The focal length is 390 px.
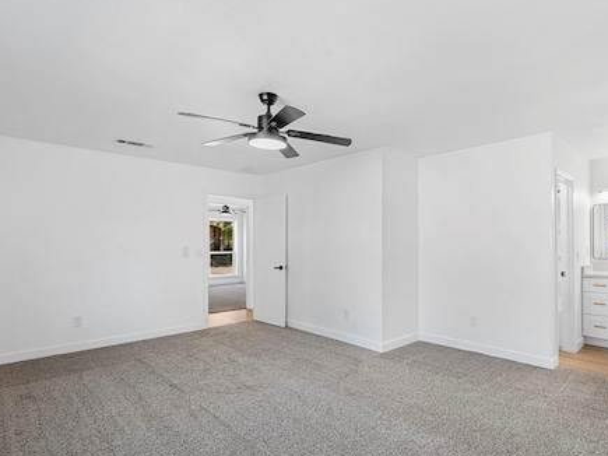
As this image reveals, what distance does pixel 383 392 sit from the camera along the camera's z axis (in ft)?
10.6

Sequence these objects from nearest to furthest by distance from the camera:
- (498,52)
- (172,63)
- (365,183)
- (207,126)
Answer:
(498,52) < (172,63) < (207,126) < (365,183)

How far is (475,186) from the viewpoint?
14.4 feet

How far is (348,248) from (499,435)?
2.89 meters

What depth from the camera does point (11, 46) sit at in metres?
2.60

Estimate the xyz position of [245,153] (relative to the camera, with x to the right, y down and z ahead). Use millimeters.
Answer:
(-689, -923, 5078)

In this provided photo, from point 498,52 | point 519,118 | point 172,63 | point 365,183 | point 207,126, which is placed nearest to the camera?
point 498,52

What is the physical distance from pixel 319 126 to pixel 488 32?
6.34 feet

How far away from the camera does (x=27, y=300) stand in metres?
4.75

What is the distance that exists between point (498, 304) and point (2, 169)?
18.3 ft

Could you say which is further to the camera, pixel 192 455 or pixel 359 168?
pixel 359 168

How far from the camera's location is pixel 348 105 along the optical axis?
128 inches

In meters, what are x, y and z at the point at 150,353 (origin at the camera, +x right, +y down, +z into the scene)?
(-1.73, 1.45, 4.76)

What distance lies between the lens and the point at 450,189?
183 inches

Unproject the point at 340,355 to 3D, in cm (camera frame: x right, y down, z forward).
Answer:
(43, 144, 433)

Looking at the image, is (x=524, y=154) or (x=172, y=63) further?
(x=524, y=154)

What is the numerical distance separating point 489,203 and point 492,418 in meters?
2.43

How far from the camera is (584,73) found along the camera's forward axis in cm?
245

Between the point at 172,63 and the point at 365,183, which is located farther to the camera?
the point at 365,183

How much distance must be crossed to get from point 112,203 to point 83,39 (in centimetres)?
318

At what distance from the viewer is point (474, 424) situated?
8.39ft

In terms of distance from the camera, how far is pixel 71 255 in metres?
5.04

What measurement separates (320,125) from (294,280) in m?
2.79
